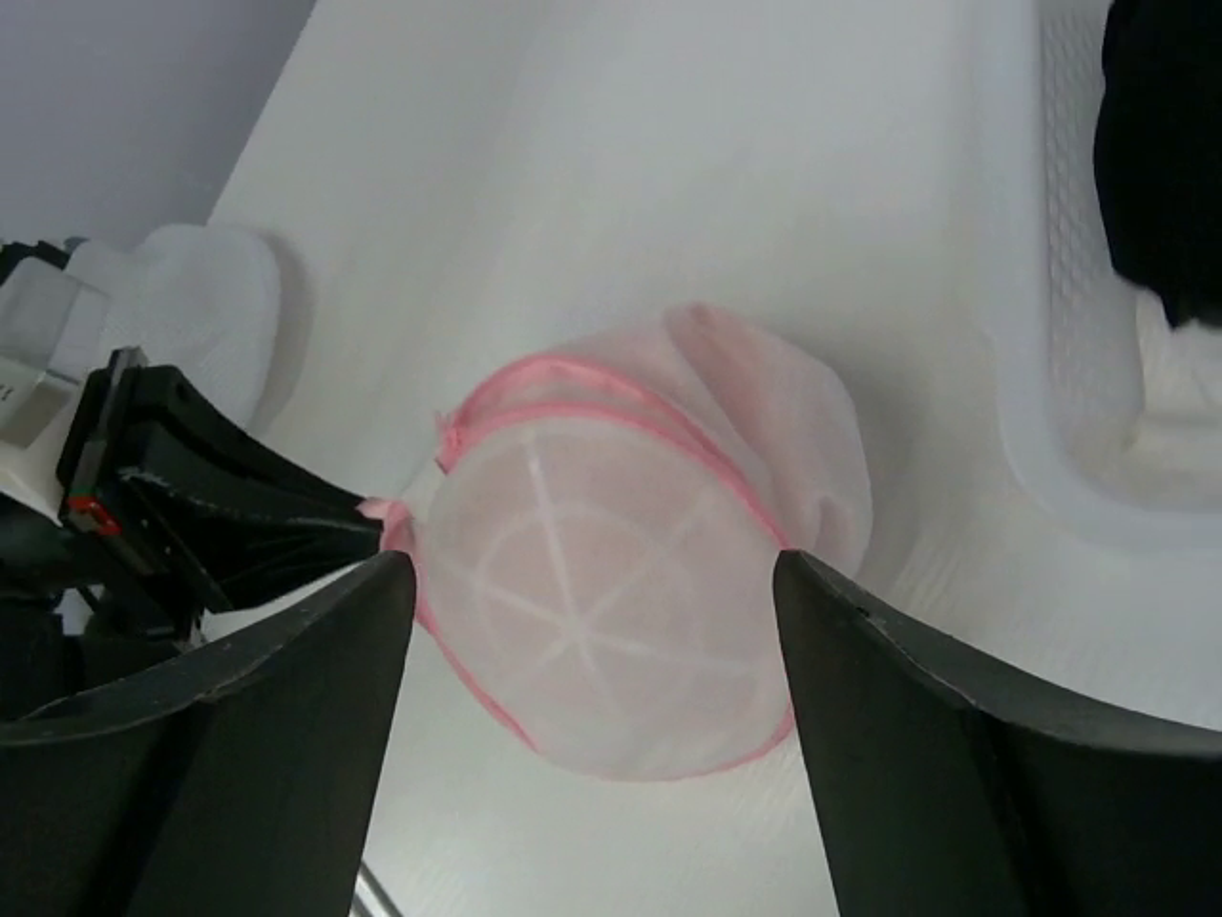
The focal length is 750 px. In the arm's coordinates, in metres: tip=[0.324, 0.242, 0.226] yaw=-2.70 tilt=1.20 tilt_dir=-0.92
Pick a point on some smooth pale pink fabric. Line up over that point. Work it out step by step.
Smooth pale pink fabric: at (694, 425)
Where the gripper would land: (762, 612)
Gap right in the image ≈ -0.015 m
Gap up in the image ≈ 0.062 m
Image right, in the arm's axes = (cos(yaw), sin(yaw)) = (cos(-2.70), sin(-2.70)) = (-0.904, -0.427)
Image up, in the arm's axes = (-sin(yaw), cos(yaw)) = (0.427, -0.904)
Move = gap right × image right + gap up × image up = -0.015 × (-0.904, -0.427) + 0.062 × (0.427, -0.904) = (0.040, -0.050) m
New position = tip + move = (0.324, 0.242) + (0.040, -0.050) = (0.364, 0.192) m
Length of the move = √(0.040² + (-0.050)²) = 0.064 m
Already lined up (within 0.02 m)? 0.064 ≥ 0.02, so no
